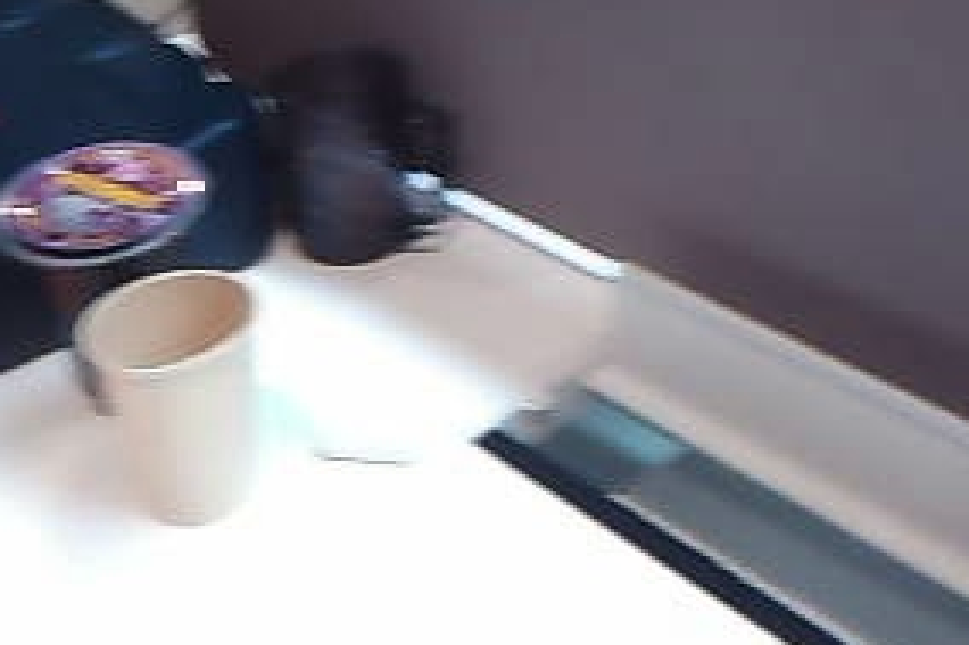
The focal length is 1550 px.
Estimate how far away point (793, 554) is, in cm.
63.5
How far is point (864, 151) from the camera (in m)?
0.633
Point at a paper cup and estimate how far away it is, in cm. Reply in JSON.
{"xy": [168, 342], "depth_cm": 68.6}
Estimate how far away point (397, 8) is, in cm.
84.0
